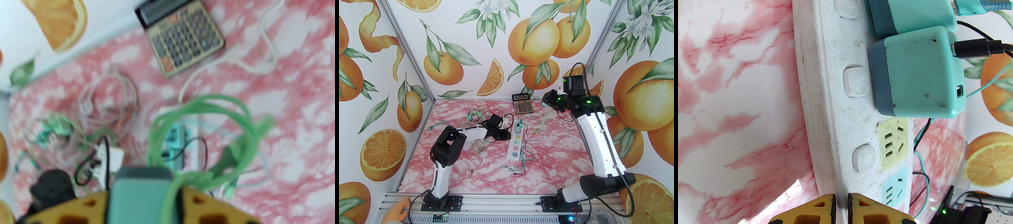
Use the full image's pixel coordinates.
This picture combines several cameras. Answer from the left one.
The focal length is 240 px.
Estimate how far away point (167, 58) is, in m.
0.49
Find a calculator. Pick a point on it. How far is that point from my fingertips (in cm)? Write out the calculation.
Where the fingertips would meet: pixel (149, 205), depth ≈ 9.0 cm
Calculator: pixel (181, 32), depth ≈ 48.5 cm
Ahead = object depth − fingertip depth = 48.5 − 9.0 = 39.5 cm
Right of the fingertips ≈ 7.7 cm
Down from the fingertips ≈ -16.3 cm
Total distance = √(ahead² + right² + down²) = √(39.5² + 7.7² + (-16.3)²) = 43.4 cm
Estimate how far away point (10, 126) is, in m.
0.80
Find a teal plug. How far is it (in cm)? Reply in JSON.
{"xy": [138, 221], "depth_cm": 6.7}
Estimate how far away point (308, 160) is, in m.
0.32
